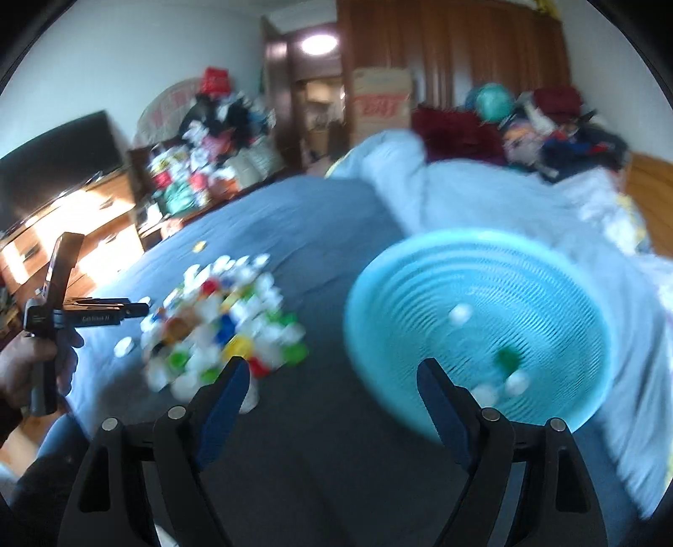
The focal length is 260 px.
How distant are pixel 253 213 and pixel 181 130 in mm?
1323

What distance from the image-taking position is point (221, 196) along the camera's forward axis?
1.551m

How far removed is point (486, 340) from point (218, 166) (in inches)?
73.18

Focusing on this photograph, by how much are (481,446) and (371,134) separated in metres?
1.788

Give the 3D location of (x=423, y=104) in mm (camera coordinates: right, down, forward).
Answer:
(684, -1377, 1457)

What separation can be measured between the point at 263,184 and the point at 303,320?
177.3cm

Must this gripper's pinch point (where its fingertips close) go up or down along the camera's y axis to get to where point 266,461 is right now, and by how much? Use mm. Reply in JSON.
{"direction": "down", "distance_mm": 142}

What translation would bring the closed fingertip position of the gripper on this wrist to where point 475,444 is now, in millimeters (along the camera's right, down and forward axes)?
(42, 9, -71)

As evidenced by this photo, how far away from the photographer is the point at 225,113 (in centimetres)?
145.8

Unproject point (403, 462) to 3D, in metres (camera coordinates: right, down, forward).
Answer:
(0.076, 0.179, 0.220)

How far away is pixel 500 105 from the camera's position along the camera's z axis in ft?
3.419

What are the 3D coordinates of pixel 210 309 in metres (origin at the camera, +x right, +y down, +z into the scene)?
(-0.195, 0.029, 0.386)

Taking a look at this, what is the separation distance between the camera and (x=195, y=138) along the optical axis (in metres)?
1.386

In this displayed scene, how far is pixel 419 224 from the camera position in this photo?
0.564 m

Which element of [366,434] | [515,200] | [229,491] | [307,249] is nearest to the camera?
[229,491]

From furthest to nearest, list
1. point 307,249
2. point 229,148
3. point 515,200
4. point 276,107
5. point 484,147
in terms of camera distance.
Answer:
point 276,107, point 229,148, point 484,147, point 515,200, point 307,249

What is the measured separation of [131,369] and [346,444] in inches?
13.50

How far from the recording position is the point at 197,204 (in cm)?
144.6

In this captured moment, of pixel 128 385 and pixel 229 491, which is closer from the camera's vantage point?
pixel 229 491

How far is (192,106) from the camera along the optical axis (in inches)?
52.47

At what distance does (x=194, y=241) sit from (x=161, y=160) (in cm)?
105.8

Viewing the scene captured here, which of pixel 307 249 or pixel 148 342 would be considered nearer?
pixel 148 342

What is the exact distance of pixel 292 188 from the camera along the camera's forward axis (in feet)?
3.705

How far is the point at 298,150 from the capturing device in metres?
2.531

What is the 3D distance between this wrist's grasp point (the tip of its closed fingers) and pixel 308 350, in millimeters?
240

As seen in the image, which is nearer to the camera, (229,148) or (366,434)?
(366,434)

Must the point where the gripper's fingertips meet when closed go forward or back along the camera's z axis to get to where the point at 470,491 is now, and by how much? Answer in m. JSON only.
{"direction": "back", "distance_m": 0.089}
